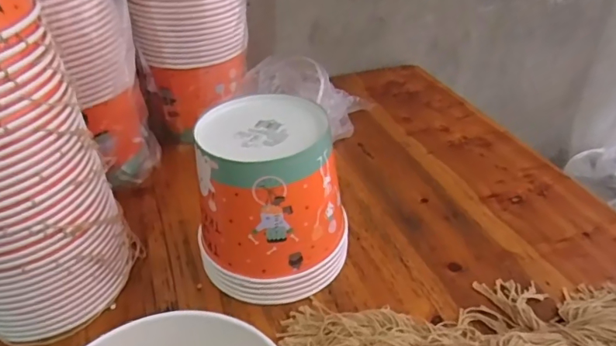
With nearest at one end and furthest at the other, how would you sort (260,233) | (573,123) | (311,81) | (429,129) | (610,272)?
1. (260,233)
2. (610,272)
3. (311,81)
4. (429,129)
5. (573,123)

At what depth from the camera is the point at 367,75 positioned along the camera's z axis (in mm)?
953

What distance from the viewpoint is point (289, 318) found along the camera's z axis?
485mm

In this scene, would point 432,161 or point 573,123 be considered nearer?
point 432,161

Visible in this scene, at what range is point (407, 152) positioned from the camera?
721mm

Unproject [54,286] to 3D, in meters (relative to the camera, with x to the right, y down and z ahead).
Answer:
(-0.235, 0.105, 0.450)

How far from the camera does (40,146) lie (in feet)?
1.298

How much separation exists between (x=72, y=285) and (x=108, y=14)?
0.302 metres

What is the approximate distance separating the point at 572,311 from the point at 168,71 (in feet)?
1.878

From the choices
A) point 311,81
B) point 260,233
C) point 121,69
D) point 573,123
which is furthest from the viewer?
point 573,123

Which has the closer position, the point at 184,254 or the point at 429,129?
the point at 184,254

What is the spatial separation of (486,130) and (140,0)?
540mm

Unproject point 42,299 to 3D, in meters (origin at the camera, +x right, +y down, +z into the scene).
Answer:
(-0.245, 0.117, 0.448)

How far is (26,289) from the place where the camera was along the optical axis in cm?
43.6

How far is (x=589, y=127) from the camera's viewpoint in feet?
4.123

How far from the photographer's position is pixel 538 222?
1.938 ft

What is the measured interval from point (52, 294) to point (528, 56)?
1044 mm

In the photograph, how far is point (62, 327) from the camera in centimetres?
47.4

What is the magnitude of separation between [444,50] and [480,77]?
0.134 meters

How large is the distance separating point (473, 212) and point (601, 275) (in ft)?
0.496

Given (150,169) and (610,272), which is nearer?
(610,272)

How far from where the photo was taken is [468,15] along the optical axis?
0.985m

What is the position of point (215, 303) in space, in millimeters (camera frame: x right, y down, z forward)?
(-97, 136, 506)
